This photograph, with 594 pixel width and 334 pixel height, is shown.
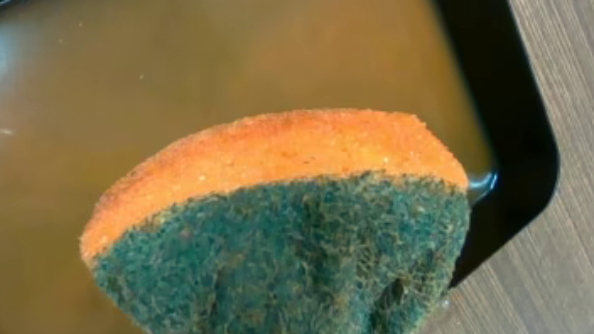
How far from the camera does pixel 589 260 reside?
0.339m

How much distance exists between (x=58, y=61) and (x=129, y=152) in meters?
0.040

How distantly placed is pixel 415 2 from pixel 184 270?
0.754ft

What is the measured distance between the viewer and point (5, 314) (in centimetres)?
19.2

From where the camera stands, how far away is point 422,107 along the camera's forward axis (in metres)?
0.273

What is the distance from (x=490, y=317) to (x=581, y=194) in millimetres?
100

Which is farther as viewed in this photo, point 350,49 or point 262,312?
point 350,49

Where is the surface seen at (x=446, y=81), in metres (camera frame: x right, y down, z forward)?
(0.075, -0.042, 0.279)

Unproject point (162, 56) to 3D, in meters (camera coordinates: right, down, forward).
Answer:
(-0.052, -0.042, 0.218)

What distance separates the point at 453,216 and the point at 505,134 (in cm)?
21.8

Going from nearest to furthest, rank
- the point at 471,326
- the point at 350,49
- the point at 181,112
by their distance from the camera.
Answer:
the point at 181,112, the point at 350,49, the point at 471,326

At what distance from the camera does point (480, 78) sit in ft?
0.900

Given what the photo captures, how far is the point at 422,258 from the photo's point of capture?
3.01 inches

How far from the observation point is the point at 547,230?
1.055 feet

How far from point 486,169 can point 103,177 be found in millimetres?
190

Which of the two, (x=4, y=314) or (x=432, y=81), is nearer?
(x=4, y=314)

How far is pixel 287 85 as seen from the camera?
241mm

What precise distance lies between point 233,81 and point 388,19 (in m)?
0.084

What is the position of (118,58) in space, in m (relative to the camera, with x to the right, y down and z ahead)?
(-0.067, -0.040, 0.210)

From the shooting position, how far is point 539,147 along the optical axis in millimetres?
264

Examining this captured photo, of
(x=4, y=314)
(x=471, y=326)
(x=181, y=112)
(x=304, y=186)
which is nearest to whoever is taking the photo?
(x=304, y=186)

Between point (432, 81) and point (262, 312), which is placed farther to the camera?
point (432, 81)

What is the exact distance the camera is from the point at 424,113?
27.3 centimetres
